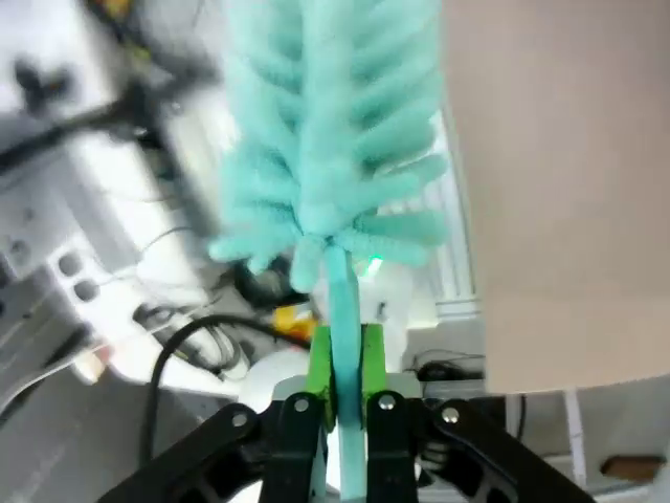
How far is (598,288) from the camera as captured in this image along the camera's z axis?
0.436 m

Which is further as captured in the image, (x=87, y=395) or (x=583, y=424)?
(x=87, y=395)

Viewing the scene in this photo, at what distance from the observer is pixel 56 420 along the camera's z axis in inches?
68.05

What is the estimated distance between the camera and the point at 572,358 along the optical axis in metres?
0.508

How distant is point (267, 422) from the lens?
0.098m

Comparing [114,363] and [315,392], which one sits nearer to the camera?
[315,392]

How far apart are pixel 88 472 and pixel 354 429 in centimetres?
262.8

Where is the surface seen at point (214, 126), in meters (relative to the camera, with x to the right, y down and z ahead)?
(-0.216, -0.238, 0.630)

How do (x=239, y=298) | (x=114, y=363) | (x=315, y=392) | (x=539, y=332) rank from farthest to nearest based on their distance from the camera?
(x=114, y=363) > (x=239, y=298) > (x=539, y=332) > (x=315, y=392)

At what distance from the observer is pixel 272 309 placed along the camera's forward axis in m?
0.763

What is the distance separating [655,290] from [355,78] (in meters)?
0.561

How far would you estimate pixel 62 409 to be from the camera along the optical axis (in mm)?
1796

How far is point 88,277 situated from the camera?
0.826 metres

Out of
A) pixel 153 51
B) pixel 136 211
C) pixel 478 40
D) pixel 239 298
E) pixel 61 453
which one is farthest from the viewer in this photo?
pixel 61 453

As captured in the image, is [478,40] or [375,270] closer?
[478,40]

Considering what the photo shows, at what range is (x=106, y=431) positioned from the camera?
6.691 feet

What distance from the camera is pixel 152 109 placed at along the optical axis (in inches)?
21.99

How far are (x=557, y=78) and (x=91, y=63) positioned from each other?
70.3 centimetres

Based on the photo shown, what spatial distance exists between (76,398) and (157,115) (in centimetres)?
224.8

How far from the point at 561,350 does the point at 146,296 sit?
32.23 inches

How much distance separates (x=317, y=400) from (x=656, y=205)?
495mm

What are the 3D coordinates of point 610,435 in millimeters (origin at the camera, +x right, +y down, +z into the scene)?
(1687, 1076, 1683)

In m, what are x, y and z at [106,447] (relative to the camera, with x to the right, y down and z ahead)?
(-1.526, 1.264, 1.982)
